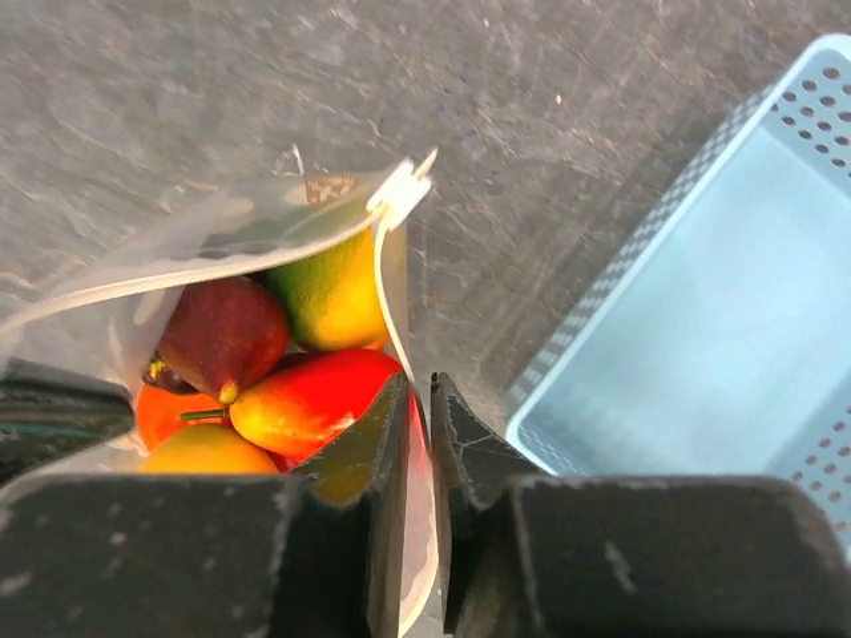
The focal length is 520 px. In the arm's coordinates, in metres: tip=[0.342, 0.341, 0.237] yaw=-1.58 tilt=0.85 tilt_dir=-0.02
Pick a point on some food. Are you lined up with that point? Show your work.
Food: at (226, 338)
Where the gripper would land if lowered vertically: (418, 333)
Error right in the image ~ -0.072 m
Error up in the image ~ 0.008 m
Image right, in the arm's axes = (cos(yaw), sin(yaw)) = (cos(-1.58), sin(-1.58)) = (-0.009, -1.000)
Image up, in the arm's axes = (-sin(yaw), cos(yaw)) = (1.000, -0.009)
Move = error right * image right + error up * image up = -0.072 * (-0.009, -1.000) + 0.008 * (1.000, -0.009) = (0.009, 0.072) m
Goal = tip + move = (0.342, 0.341) + (0.009, 0.072) = (0.351, 0.413) m
Distance to move = sqrt(0.009**2 + 0.072**2) = 0.073 m
Lined up (within 0.02 m)? 0.073 >= 0.02, so no
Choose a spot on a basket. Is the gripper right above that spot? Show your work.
Basket: at (701, 358)
Where the gripper would land if lowered vertically: (418, 333)
Error right in the image ~ 0.204 m
Error up in the image ~ -0.018 m
Image right, in the arm's axes = (cos(yaw), sin(yaw)) = (cos(-1.58), sin(-1.58)) = (-0.009, -1.000)
Image up, in the arm's axes = (-sin(yaw), cos(yaw)) = (1.000, -0.009)
Move = error right * image right + error up * image up = 0.204 * (-0.009, -1.000) + (-0.018) * (1.000, -0.009) = (-0.020, -0.204) m
Goal = tip + move = (0.342, 0.341) + (-0.020, -0.204) = (0.322, 0.137) m
Distance to move = sqrt((-0.020)**2 + (-0.204)**2) = 0.205 m
Lined up (within 0.02 m)? 0.205 >= 0.02, so no
